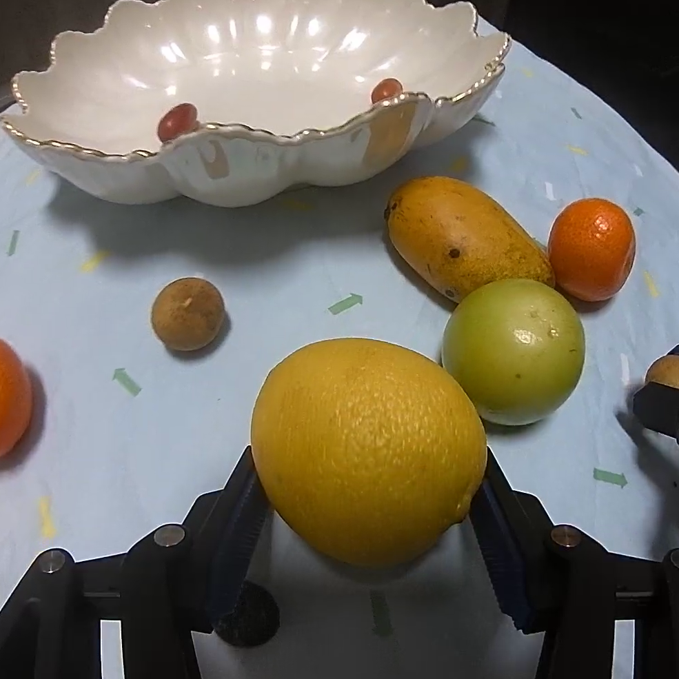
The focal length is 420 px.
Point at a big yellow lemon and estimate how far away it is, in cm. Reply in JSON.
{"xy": [369, 442], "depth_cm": 8.2}
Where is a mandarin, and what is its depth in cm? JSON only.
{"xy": [591, 243], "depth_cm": 14.7}
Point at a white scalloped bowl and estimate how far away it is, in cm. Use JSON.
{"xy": [277, 60], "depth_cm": 25.7}
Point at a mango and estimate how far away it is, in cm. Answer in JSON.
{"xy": [446, 227], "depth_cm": 14.8}
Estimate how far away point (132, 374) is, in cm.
13.9
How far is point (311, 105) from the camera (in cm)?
22.7
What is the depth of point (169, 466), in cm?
12.5
